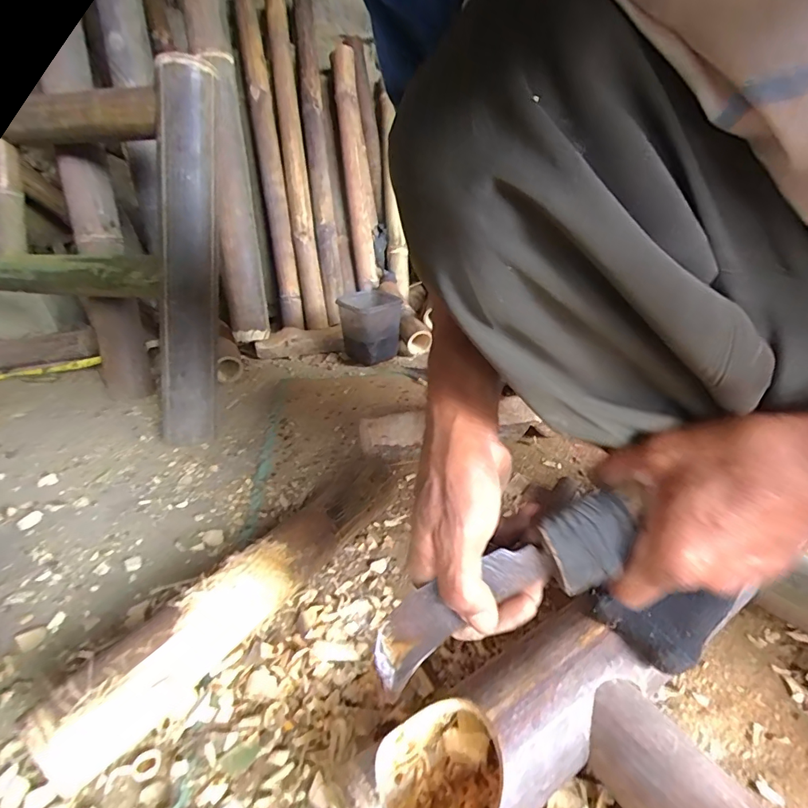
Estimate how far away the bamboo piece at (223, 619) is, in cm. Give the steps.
Endpoints: (35, 764), (394, 477)
Physical size: about 42.8 cm
Size in the image = sqrt((394 - 35)^2 + (764 - 477)^2) = 460 px
Focal length: about 440 px
Distance from the camera = focal length * physical size / size in the image = 440 * 42.8 / 460 = 40.9 cm
